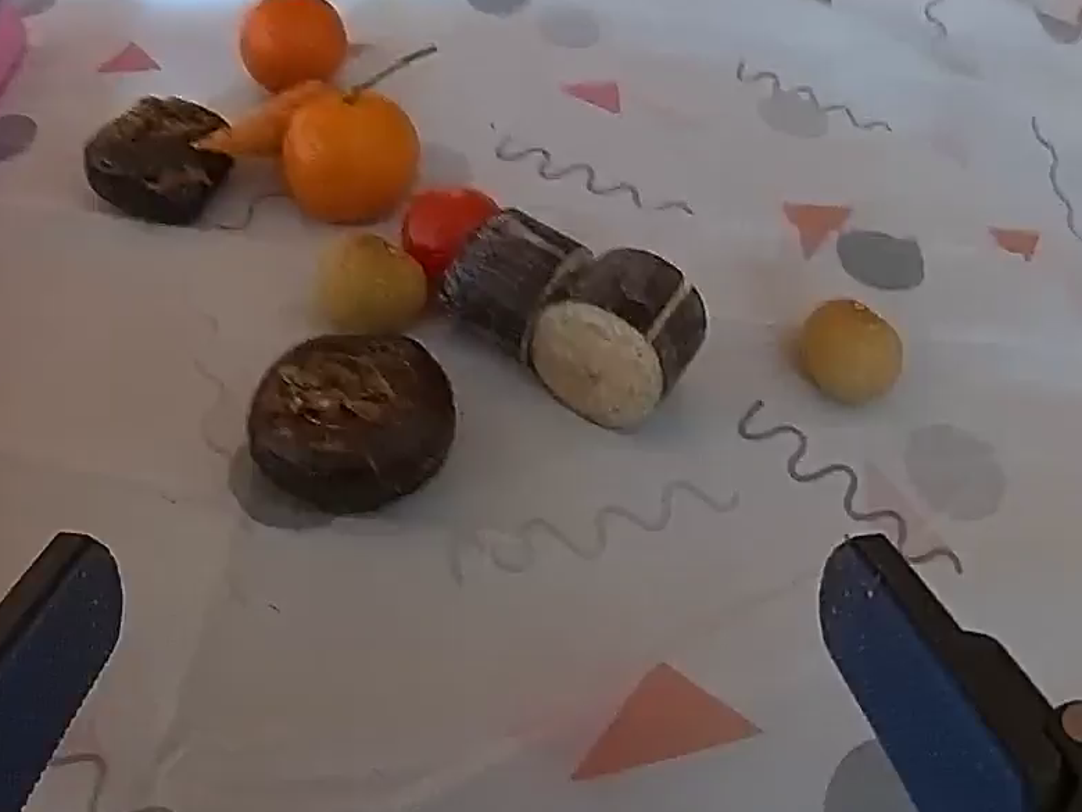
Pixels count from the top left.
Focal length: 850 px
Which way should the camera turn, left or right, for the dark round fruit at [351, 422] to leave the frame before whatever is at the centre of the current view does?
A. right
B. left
A.

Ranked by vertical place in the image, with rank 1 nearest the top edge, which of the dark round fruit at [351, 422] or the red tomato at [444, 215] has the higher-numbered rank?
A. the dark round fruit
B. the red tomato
A.

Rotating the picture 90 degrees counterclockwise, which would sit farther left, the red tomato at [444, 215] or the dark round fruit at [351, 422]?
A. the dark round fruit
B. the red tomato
B.

